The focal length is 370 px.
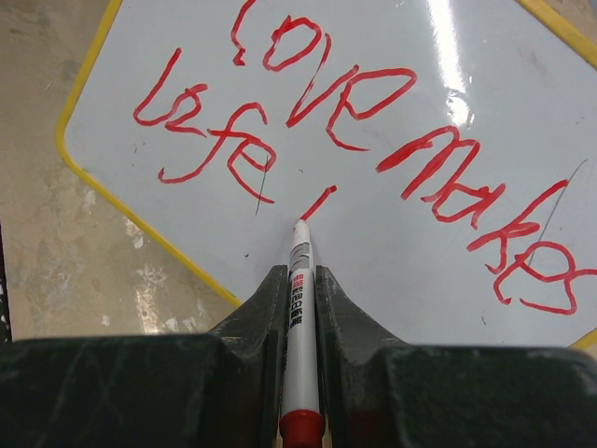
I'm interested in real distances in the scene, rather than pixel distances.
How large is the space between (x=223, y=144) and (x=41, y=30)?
0.30 metres

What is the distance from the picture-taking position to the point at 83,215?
32.1 cm

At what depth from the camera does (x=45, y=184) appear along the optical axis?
32.1cm

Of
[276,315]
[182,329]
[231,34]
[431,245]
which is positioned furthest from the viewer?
[182,329]

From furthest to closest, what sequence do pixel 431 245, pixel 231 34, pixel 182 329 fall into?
pixel 182 329, pixel 431 245, pixel 231 34

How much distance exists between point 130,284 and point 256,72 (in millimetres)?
227

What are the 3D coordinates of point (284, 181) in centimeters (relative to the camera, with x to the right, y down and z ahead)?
(-1.2, -2.5, 19.4)

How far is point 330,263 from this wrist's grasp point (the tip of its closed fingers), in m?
0.06

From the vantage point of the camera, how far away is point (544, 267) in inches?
7.18

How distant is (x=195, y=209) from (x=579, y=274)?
0.661 feet

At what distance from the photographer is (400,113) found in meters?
0.17

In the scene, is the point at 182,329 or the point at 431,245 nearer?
the point at 431,245

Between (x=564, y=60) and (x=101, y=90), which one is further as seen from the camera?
(x=101, y=90)

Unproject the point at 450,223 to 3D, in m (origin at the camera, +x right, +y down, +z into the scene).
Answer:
(0.073, -0.003, 0.185)

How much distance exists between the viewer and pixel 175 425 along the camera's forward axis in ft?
0.10

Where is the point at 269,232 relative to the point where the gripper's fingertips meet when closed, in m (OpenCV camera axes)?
(-0.019, -0.016, 0.054)

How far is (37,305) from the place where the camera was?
30.0 cm

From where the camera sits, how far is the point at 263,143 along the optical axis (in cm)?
18.9

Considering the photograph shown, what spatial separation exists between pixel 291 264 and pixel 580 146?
0.14 meters

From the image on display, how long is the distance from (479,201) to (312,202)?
0.08 m

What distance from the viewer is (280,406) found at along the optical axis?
8.3cm

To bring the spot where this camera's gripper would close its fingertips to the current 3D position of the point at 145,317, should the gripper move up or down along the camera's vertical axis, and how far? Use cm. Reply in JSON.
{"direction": "down", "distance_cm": 5.7}

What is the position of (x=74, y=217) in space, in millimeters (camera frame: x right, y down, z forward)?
(-204, -11, 319)

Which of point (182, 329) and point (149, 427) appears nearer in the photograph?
point (149, 427)

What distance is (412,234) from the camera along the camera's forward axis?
19.1cm

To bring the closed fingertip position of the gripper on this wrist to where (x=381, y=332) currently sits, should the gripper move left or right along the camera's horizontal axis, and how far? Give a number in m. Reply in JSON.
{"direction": "right", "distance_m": 0.019}

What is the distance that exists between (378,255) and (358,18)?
114 mm
